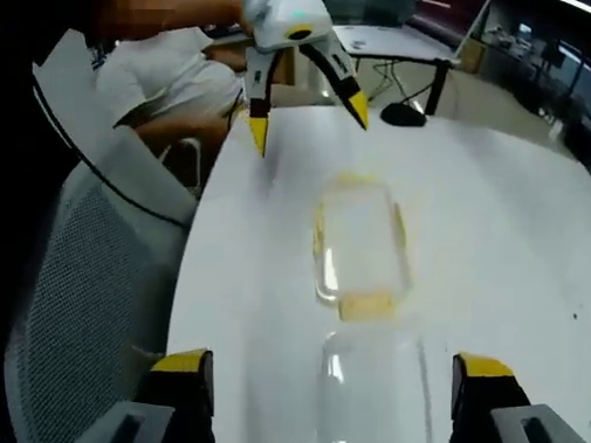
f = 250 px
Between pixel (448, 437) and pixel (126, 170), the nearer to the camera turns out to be pixel (448, 437).
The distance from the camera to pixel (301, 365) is 0.211 m.
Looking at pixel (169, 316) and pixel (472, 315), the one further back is pixel (169, 316).
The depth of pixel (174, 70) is 0.617 m.
